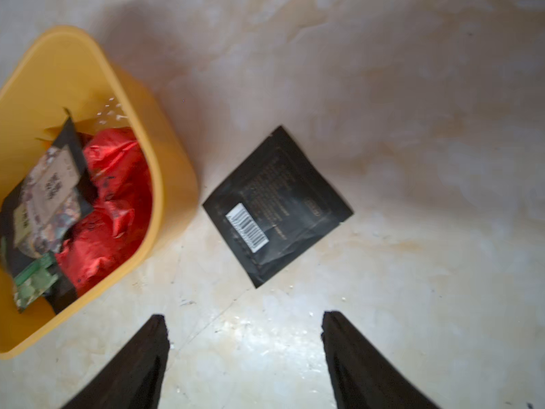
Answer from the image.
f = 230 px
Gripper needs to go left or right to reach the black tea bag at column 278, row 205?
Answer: right
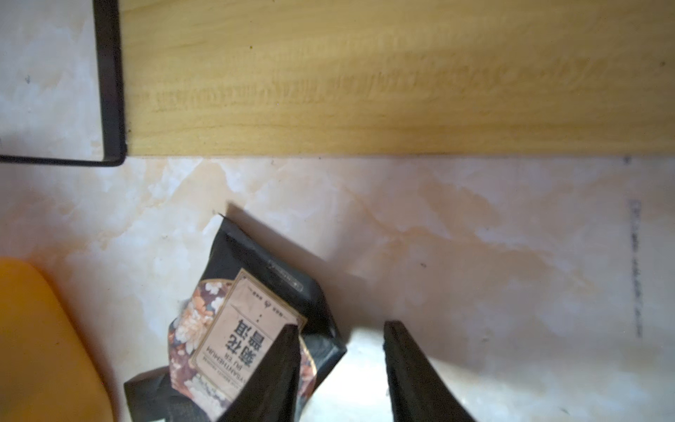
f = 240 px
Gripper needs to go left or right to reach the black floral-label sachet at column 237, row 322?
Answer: left
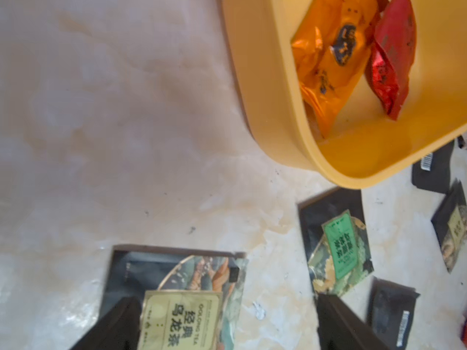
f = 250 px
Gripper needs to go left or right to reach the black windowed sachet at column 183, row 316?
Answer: left
